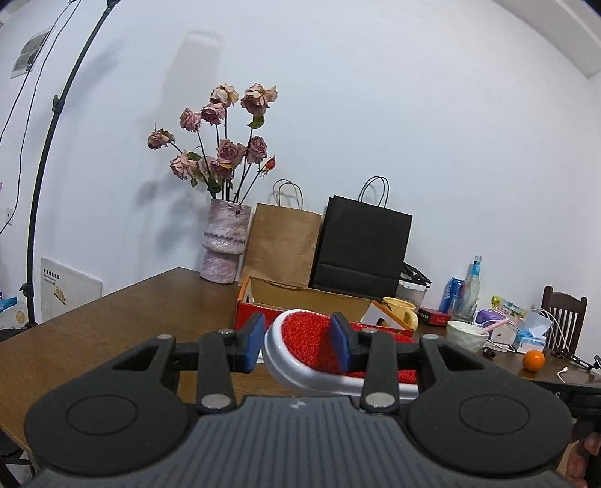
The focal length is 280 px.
How do the surface at x=456, y=201 and the brush @ x=319, y=349 compare, which is closer to the camera? Answer in a sentence.
Of the two, the surface at x=456, y=201 and the brush @ x=319, y=349, the one nearest the camera is the brush @ x=319, y=349.
How do the surface at x=203, y=116 and the surface at x=171, y=39 compare, which is closer to the camera? Answer in a sentence.
Of the two, the surface at x=203, y=116 and the surface at x=171, y=39, the one nearest the camera is the surface at x=203, y=116.
How do the surface at x=190, y=294 and the surface at x=517, y=114 compare, which is closer to the camera? Answer in a sentence.
Of the two, the surface at x=190, y=294 and the surface at x=517, y=114, the one nearest the camera is the surface at x=190, y=294.
How far off is the surface at x=142, y=35 from the brush @ x=319, y=349 (cm)? Answer in a sentence.
The vector from the brush @ x=319, y=349 to the surface at x=142, y=35 has a length of 141.2 cm.
Depth estimate for the surface at x=140, y=246, please. I need it in cm. Answer in a sentence.
Seen from the camera, the surface at x=140, y=246 lies at a depth of 90.0 cm.
Let me know the depth of the surface at x=142, y=35. I need it in cm. Answer in a sentence.
Seen from the camera, the surface at x=142, y=35 lies at a depth of 82.3 cm.
Say how far the surface at x=203, y=116 is from the surface at x=171, y=39. I need it in cm. Answer in a sentence.
The surface at x=203, y=116 and the surface at x=171, y=39 are 64.9 cm apart.
